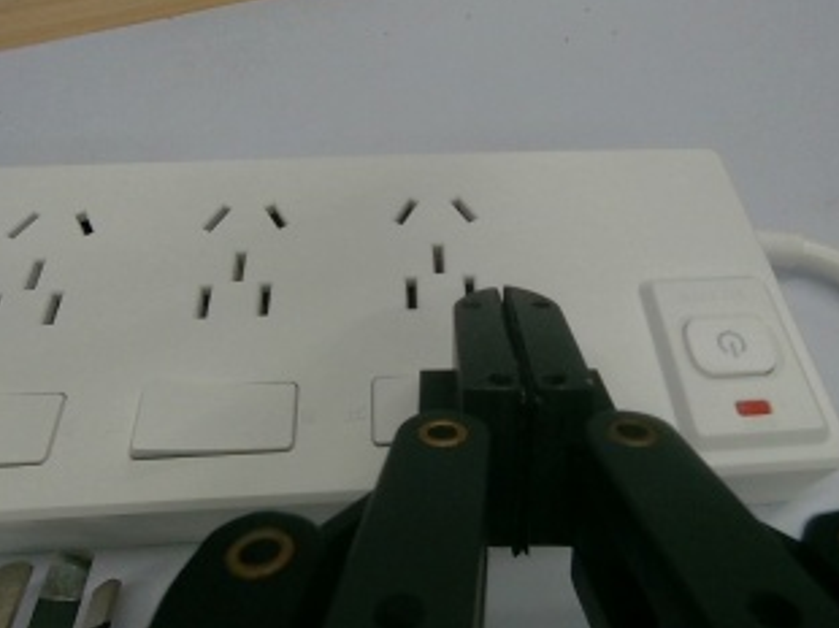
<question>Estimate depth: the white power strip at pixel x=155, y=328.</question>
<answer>Approximately 12.0 centimeters.</answer>
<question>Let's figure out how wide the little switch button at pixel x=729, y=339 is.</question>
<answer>Approximately 1.8 centimeters.</answer>
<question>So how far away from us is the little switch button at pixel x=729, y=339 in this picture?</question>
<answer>Approximately 12.0 centimeters.</answer>
